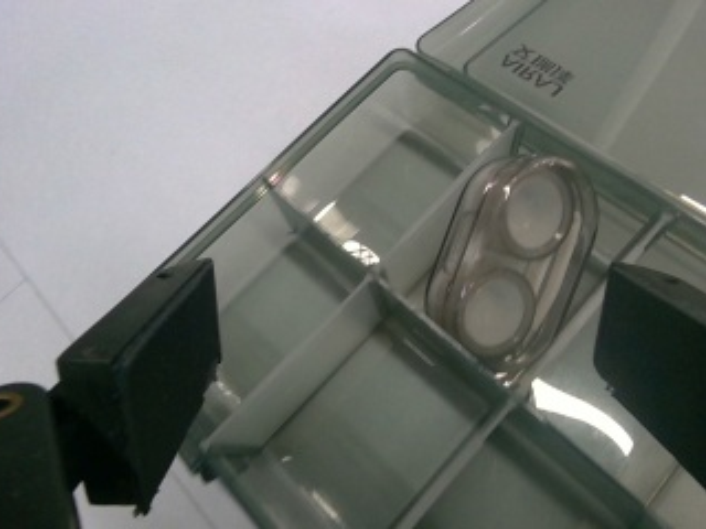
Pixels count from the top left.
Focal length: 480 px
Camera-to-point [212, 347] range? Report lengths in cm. 9.4 cm
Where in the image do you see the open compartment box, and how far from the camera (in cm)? [360, 331], 15.4 cm
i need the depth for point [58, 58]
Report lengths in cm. 24.3 cm
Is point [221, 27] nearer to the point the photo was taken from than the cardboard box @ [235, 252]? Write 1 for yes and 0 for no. no cardboard box in this image
